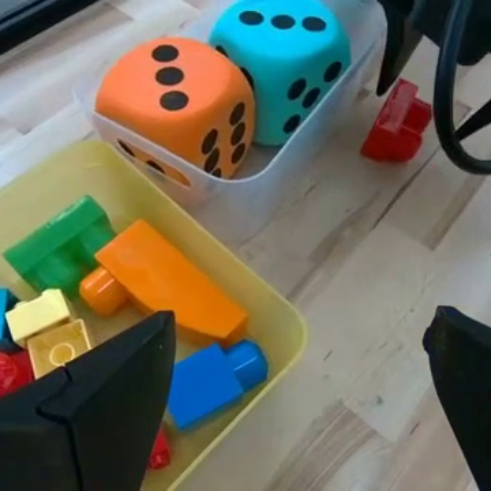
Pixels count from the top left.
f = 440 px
<question>Suppose you drive the end effector forward by 90mm. Would you still come up short of the teal die @ (278,36)? (yes/no)</question>
<answer>yes</answer>
<question>Move the end effector until it points at the orange die @ (176,93) — how far in each direction, sideways and vertical? A rough figure will do.</question>
<answer>61mm to the left, then 53mm up</answer>
<question>Please tell me if, in the camera image, the end effector must shift up or down to be aimed at the teal die @ (278,36).</question>
<answer>up</answer>
<question>Measure the gap from the fingertips to the pale yellow-green block @ (63,341). A rough figure will do.</question>
<answer>around 185mm</answer>
<question>how much further forward from the gripper tips to the orange die @ (176,93)
A rough figure will do.</question>
<answer>around 182mm</answer>
